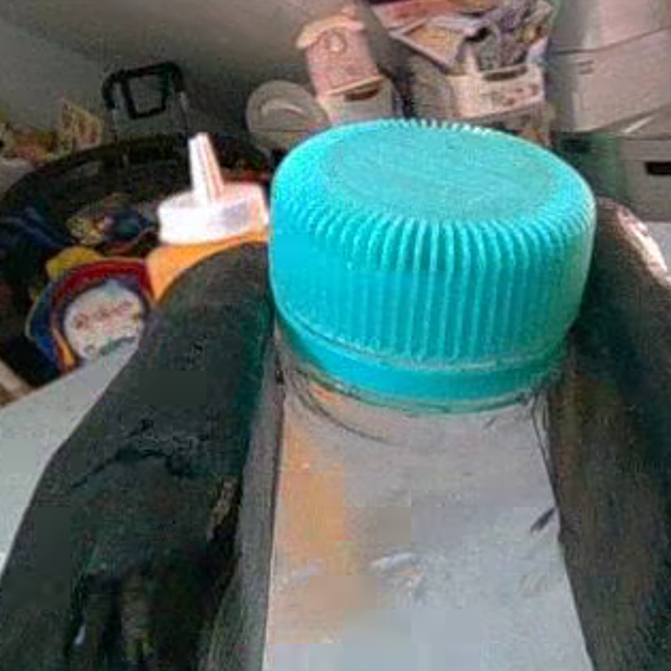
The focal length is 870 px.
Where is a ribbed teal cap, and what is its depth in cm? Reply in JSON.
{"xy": [431, 243], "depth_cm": 6.9}
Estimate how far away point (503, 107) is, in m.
1.653
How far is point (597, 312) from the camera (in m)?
0.077
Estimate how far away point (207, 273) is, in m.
0.086
